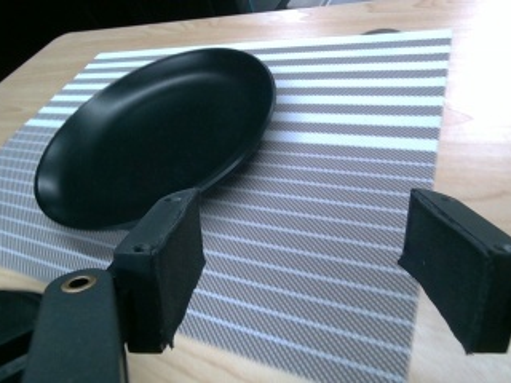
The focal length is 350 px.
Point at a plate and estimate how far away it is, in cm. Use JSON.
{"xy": [166, 130], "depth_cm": 31.0}
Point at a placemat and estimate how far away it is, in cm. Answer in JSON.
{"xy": [305, 299], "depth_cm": 18.7}
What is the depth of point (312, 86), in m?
0.301
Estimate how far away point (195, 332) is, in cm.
19.3
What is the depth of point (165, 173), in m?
0.275
